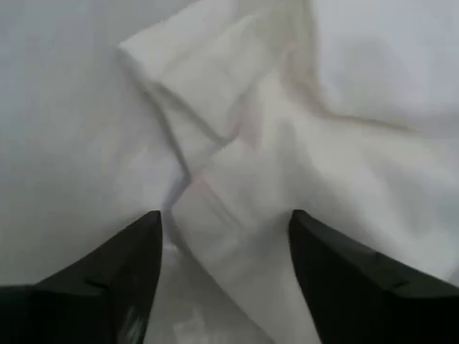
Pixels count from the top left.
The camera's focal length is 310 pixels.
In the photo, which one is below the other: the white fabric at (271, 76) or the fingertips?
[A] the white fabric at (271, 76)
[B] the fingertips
B
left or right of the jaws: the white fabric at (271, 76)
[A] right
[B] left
A
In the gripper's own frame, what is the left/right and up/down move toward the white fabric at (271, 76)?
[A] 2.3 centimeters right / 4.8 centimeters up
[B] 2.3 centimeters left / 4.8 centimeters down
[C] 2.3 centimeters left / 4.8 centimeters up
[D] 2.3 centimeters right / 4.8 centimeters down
A
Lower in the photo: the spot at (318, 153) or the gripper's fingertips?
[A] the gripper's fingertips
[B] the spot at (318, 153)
A
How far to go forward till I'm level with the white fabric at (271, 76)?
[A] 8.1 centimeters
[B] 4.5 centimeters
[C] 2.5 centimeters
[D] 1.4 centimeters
B
